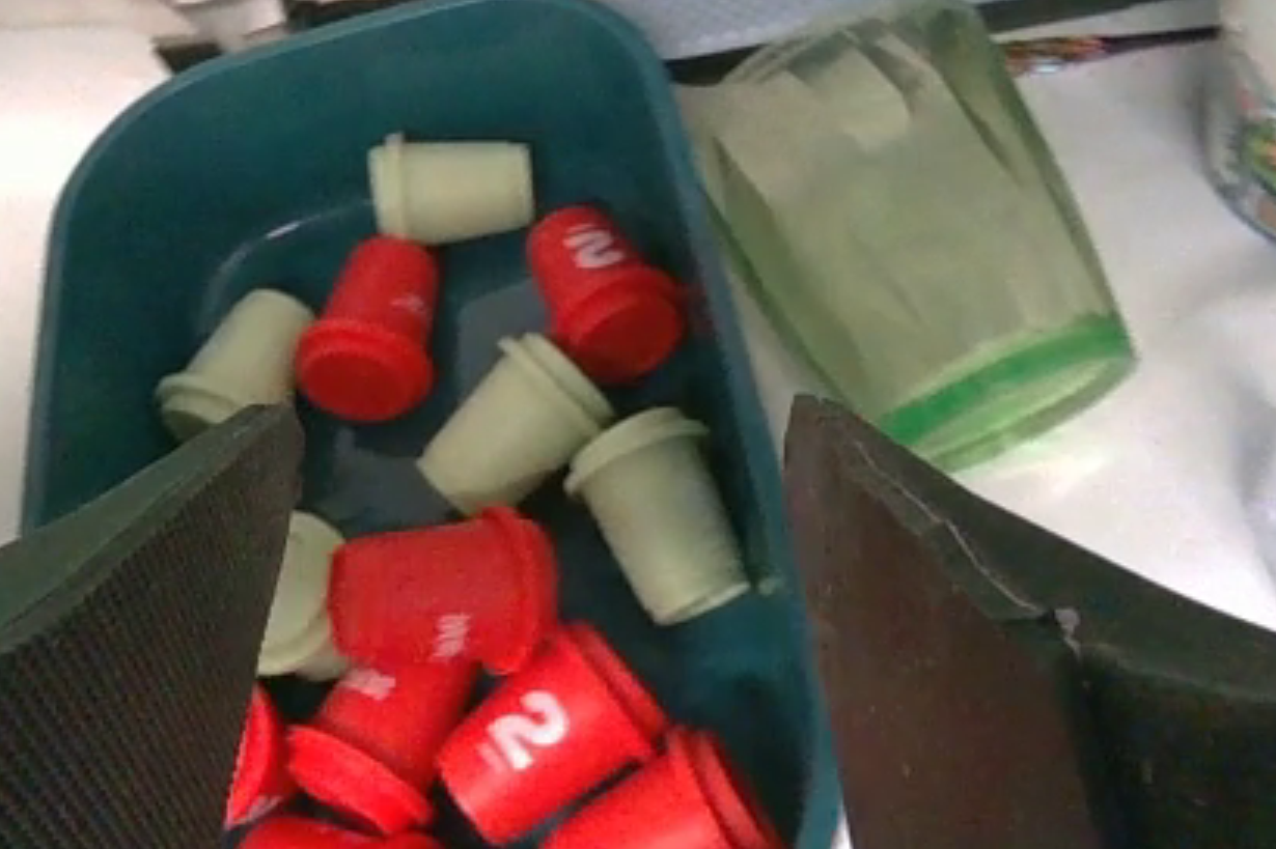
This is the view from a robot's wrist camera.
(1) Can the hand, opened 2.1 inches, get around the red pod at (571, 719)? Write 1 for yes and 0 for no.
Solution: 1
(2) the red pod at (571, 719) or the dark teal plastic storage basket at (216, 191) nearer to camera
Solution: Closer: the red pod
